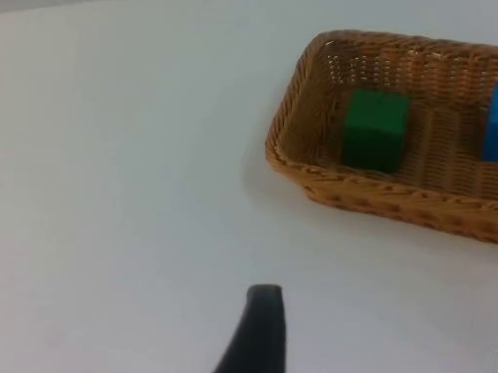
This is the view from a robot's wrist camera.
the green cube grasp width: 49 millimetres
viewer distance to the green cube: 493 millimetres
